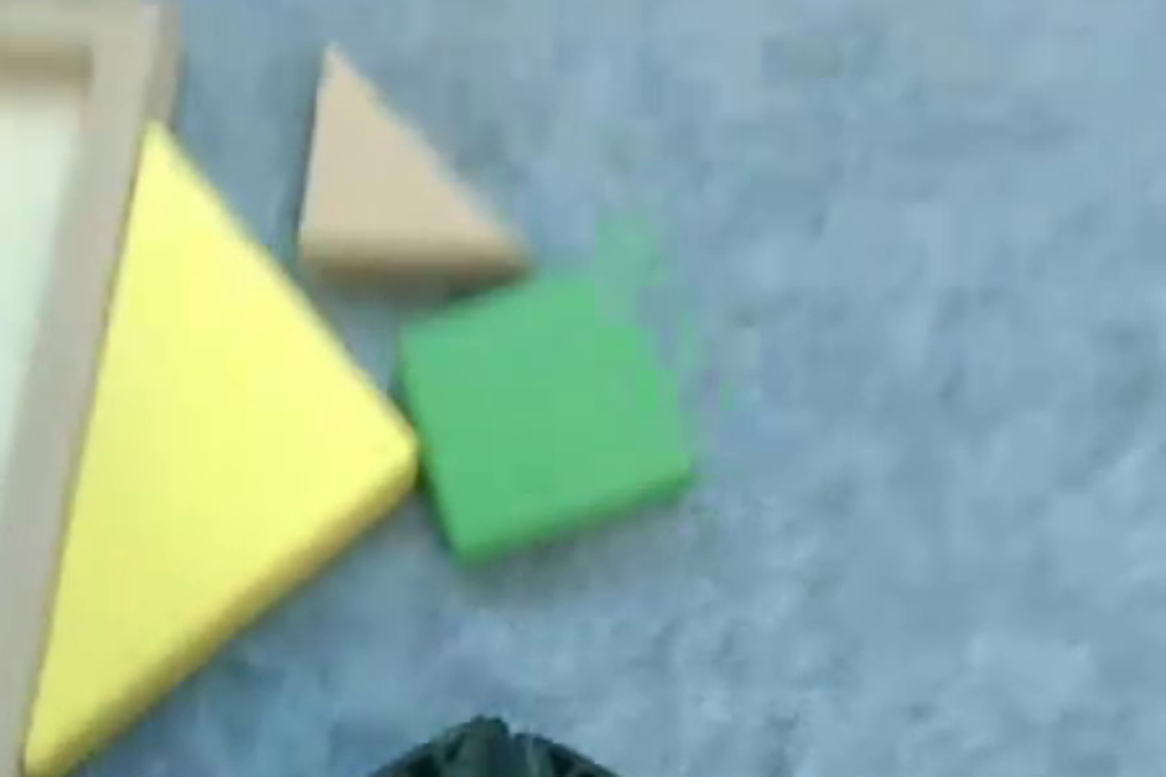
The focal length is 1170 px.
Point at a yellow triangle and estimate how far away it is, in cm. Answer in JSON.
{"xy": [219, 469], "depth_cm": 16.4}
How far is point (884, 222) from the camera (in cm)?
17.8
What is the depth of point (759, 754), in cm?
16.0
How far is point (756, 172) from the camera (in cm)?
18.0
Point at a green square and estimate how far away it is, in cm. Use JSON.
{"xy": [546, 414], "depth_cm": 16.3}
